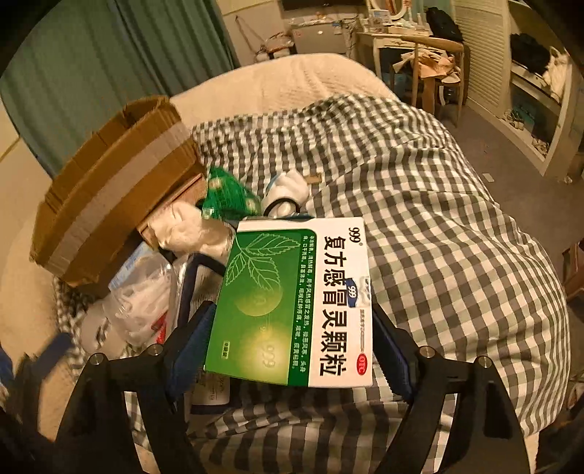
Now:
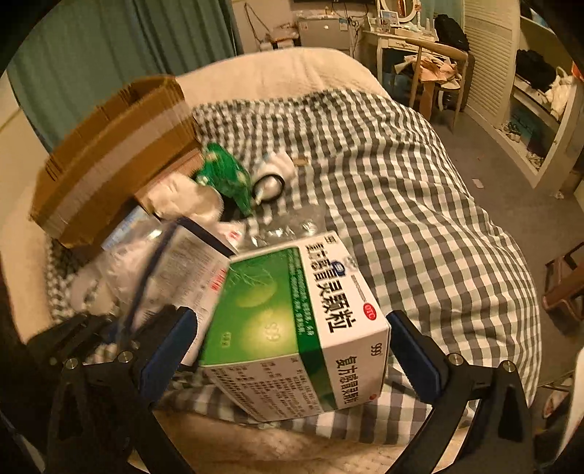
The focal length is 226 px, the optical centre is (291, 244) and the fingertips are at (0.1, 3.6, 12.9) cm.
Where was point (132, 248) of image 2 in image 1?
[139, 289]
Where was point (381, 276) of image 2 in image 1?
[414, 309]
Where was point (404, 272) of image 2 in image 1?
[438, 302]
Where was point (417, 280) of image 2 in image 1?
[453, 309]
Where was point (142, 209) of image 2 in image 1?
[146, 245]
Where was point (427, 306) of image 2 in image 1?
[464, 338]
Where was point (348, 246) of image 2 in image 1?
[376, 278]
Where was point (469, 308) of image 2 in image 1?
[506, 334]
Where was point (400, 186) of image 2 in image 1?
[425, 199]
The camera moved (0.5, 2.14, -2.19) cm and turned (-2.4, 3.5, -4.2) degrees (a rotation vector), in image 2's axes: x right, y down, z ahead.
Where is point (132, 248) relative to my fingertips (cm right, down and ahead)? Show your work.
Match in image 1: (139, 289)
Lens distortion: too large to triangulate
Depth ≈ 20.2 cm
Right of the camera ≈ -17.4 cm
Down from the camera ≈ 0.4 cm
From the fingertips = (right, down, depth) - fingertips = (-17.4, 0.4, 20.2) - (0.1, 3.6, 12.9) = (-17.5, -3.2, 7.3) cm
Between the fingers? no
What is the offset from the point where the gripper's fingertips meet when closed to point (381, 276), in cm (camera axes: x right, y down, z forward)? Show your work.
Match in image 1: (414, 309)
Lens distortion: too large to triangulate
Depth ≈ 17.3 cm
Right of the camera ≈ 7.3 cm
Down from the camera ≈ 2.6 cm
From the fingertips = (right, down, depth) - fingertips = (7.3, 2.6, 17.3) - (0.1, 3.6, 12.9) = (7.2, -1.0, 4.4) cm
Between the fingers? no
